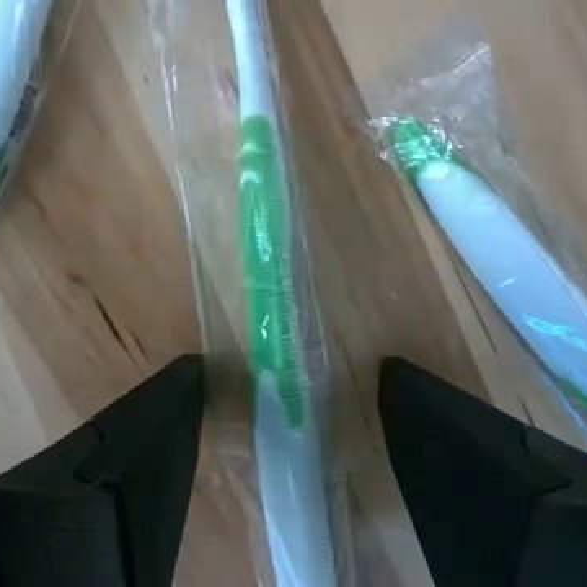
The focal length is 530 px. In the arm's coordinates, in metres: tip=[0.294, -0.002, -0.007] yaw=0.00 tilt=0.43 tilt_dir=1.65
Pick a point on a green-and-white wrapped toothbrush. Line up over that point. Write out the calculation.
Green-and-white wrapped toothbrush: pixel (268, 326)
Spot straight below the gripper: (295, 390)
Offset right in the picture: about -0.006 m
Offset up in the picture: about 0.013 m
Picture right, in the arm's axes = (cos(yaw), sin(yaw)) = (cos(0.00), sin(0.00)) = (1.000, 0.000)
Picture up, in the arm's axes = (-sin(yaw), cos(yaw)) = (0.000, 1.000)
Move = offset right * picture right + offset up * picture up = -0.006 * (1.000, 0.000) + 0.013 * (0.000, 1.000) = (-0.006, 0.013) m
Goal = tip + move = (0.294, -0.002) + (-0.006, 0.013) = (0.288, 0.011) m
Length of the move = sqrt((-0.006)^2 + 0.013^2) = 0.014 m
Already lined up (within 0.02 m)? 0.014 < 0.02, so yes
